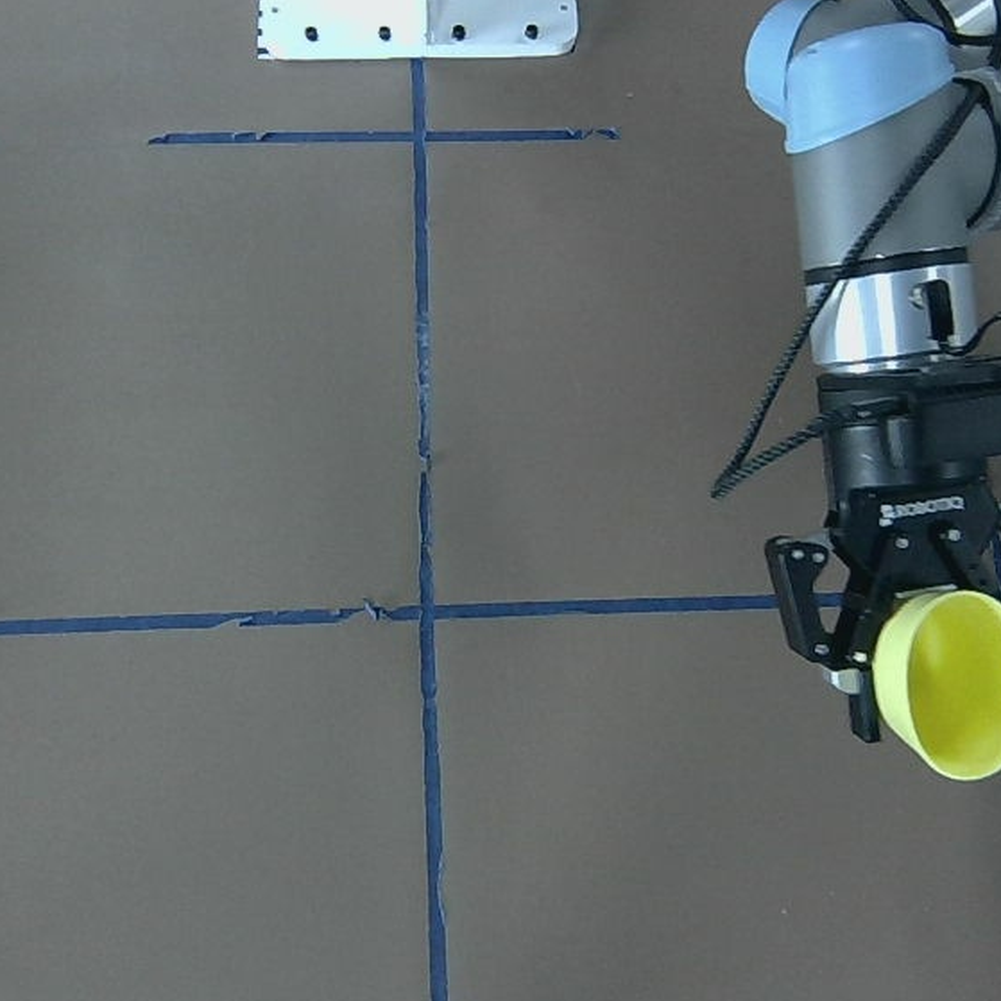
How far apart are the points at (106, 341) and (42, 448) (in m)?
0.095
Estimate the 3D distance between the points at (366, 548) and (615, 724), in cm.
20.6
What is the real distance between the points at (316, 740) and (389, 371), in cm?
27.3
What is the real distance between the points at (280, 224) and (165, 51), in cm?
19.6
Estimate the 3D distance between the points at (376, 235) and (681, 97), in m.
0.283
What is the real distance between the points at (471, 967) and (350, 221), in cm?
54.8
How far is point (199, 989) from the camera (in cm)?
73.3
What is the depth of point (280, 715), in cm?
80.5
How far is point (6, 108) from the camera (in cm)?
98.6
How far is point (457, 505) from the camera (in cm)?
86.9
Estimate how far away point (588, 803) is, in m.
0.788
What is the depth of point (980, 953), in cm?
75.8
